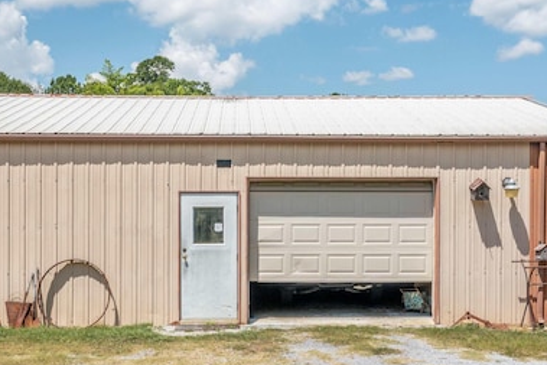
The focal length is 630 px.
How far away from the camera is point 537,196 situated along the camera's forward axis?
918 cm

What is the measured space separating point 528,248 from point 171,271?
5.21m

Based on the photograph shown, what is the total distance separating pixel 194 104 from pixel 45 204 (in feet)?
12.5

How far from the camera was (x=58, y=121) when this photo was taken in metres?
9.68

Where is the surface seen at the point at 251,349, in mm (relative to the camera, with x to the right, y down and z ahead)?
(-260, 2004, 7387)

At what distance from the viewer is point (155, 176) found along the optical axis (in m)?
9.00

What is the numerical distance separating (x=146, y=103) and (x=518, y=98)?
7155mm

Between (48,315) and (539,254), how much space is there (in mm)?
7020

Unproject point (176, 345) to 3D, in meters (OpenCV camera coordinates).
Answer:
(-1.19, 2.00, 7.57)

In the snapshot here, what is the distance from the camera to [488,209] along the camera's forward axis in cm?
922

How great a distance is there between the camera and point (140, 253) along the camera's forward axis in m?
8.91

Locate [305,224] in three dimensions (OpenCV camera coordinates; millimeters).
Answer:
(475, 633, 9436)

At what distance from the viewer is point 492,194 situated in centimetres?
925

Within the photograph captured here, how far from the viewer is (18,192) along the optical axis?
8.89 metres

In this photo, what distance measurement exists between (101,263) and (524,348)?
5.74m

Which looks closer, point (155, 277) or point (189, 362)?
point (189, 362)

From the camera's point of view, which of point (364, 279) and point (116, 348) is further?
point (364, 279)

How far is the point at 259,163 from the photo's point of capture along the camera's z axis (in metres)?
9.14

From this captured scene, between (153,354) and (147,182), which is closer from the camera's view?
(153,354)

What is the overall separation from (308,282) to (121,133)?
350 centimetres

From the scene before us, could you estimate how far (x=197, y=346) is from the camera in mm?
7514
